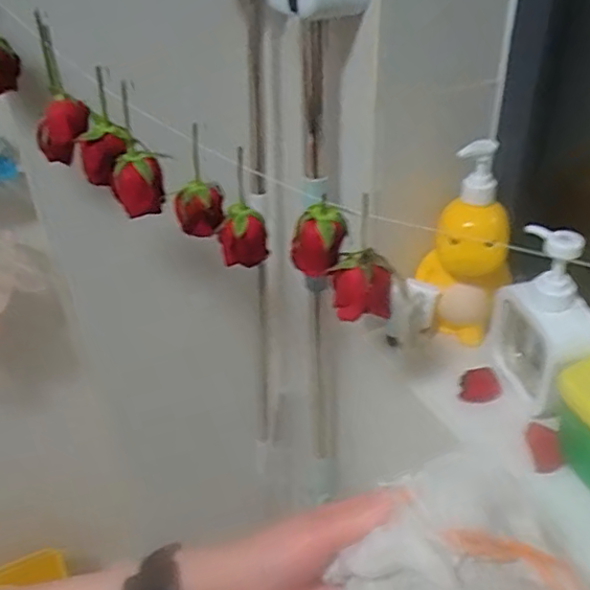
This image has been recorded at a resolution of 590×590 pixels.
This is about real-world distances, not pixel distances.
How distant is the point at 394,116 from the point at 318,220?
196 mm

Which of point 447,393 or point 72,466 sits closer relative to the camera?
point 447,393

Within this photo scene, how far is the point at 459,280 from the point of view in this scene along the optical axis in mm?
653

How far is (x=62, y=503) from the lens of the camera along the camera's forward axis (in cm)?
109.9

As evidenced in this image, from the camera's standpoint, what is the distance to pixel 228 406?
1.07 meters

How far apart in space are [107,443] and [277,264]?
0.49 metres

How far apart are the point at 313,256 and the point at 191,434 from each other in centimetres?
71.6

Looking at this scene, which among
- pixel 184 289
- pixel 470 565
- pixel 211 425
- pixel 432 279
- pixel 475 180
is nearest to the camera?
pixel 470 565

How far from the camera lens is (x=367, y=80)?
581 millimetres

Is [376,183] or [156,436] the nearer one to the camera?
[376,183]

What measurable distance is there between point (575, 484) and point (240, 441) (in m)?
0.67

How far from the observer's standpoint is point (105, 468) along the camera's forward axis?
43.83 inches

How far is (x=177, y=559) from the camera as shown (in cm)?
37.9

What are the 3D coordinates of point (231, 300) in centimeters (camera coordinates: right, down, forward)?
(-9.8, 0.9, 96.2)

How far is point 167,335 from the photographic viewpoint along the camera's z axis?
1.01 m

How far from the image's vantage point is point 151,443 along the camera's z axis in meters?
1.11

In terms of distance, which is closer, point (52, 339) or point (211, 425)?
point (52, 339)

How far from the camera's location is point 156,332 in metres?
1.01

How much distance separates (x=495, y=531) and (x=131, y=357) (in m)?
0.79

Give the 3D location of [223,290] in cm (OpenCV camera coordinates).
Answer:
(-11.0, -0.7, 94.8)

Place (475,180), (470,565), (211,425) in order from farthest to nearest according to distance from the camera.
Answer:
1. (211,425)
2. (475,180)
3. (470,565)

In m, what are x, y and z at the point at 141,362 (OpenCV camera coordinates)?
(-0.257, 0.113, 1.041)

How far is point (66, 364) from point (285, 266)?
1.403 feet
